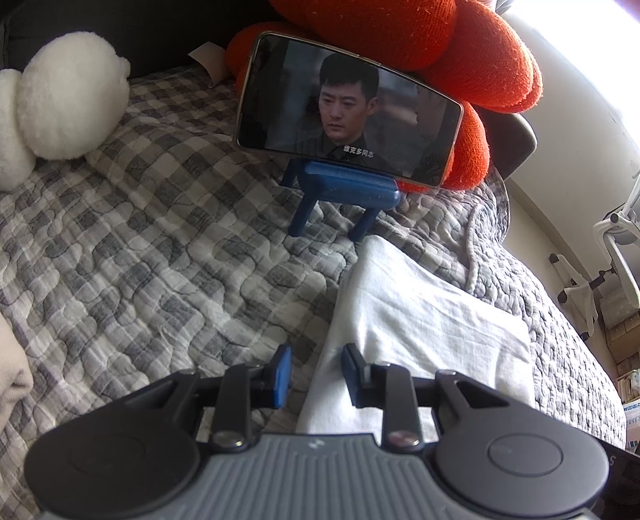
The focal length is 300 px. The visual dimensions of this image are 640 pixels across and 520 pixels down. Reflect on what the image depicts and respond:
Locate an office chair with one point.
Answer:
(616, 260)

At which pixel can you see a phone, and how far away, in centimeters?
(348, 108), 16.8 centimeters

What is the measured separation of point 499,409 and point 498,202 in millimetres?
567

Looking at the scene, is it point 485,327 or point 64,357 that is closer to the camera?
point 64,357

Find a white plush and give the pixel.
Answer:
[68, 108]

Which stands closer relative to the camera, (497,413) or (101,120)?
(497,413)

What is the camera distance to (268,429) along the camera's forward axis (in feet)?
0.483

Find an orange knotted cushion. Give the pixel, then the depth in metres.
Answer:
[440,52], 0.186 metres

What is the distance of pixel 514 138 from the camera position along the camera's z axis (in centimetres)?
40.6

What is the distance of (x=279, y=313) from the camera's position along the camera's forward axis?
0.610 feet

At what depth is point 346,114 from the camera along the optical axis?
0.170 m

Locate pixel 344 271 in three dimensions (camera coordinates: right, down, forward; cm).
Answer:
(2.2, -0.8, 22.2)

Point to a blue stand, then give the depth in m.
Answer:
(344,188), 0.185 m

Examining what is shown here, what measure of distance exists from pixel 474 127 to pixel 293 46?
26.2 centimetres

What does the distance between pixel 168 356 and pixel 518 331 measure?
10.17 inches

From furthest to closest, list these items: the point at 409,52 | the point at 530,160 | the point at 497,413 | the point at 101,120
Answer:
the point at 530,160
the point at 409,52
the point at 101,120
the point at 497,413

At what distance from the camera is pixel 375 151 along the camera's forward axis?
191 mm

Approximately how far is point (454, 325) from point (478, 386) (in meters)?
0.120

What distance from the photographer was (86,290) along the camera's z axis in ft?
0.483

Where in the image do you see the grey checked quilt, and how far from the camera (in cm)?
[140,248], 17.4 cm

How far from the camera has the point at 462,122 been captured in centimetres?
27.9

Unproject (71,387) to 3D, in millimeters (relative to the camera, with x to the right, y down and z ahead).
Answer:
(-135, 58, 117)

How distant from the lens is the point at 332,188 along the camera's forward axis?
0.182 metres
